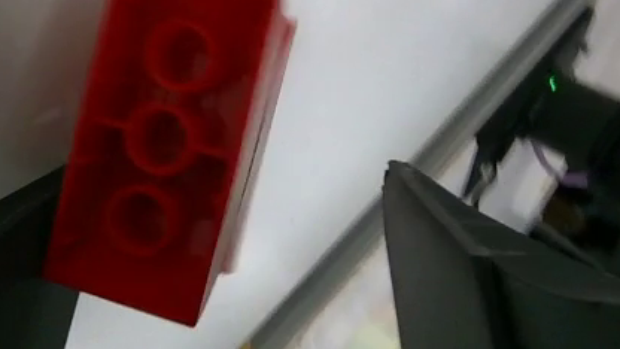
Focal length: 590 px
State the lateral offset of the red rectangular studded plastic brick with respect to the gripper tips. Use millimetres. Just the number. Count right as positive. -9
